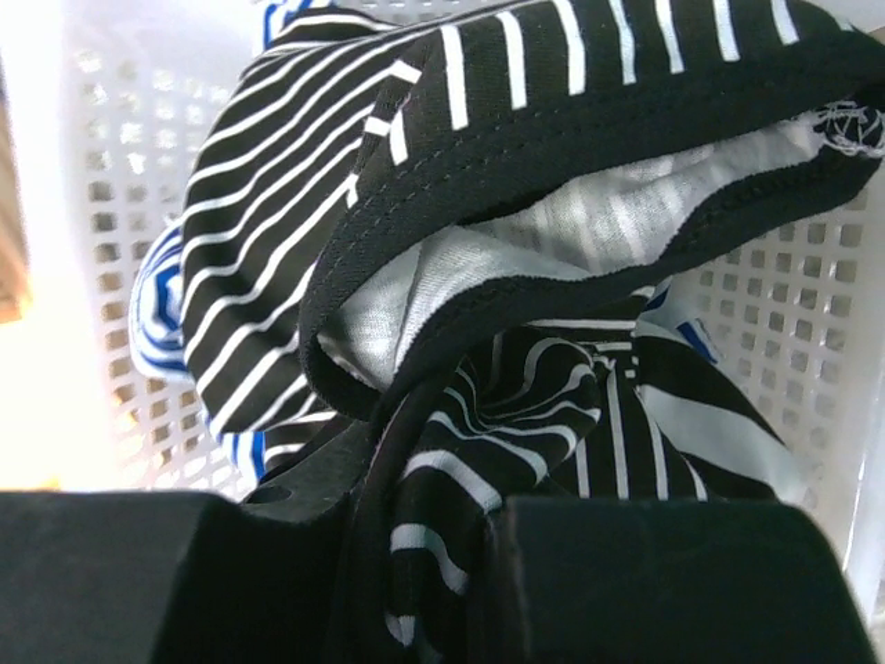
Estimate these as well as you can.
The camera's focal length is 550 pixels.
Q1. Give the lateral move that would center the gripper on the white basket at (75, 90).
A1. Maybe 0.115 m left.

Q2. Forward gap along the approach axis between gripper tips and the white basket at (75, 90)?
A2. About 0.085 m.

